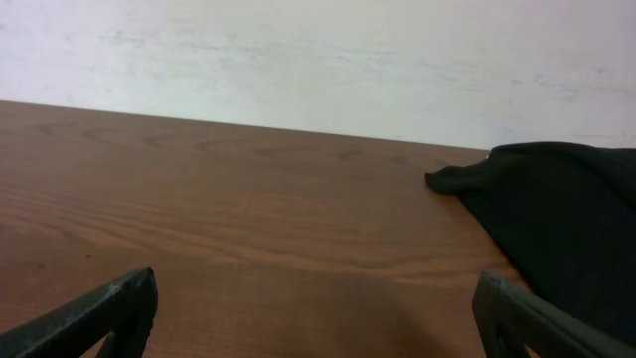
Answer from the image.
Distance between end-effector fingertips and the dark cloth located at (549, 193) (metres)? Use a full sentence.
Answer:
The separation between the fingertips and the dark cloth measures 0.37 metres.
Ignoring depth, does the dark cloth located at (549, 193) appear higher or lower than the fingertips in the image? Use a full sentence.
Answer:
In the image, the dark cloth located at (549, 193) appears higher than the fingertips.
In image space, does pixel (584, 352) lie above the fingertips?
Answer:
No.
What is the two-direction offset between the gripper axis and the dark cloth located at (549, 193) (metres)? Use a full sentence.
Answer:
In the gripper's frame, pointing the fingers straight at the dark cloth located at (549, 193) calls for a shift of 0.26 metres right and 0.09 metres down.
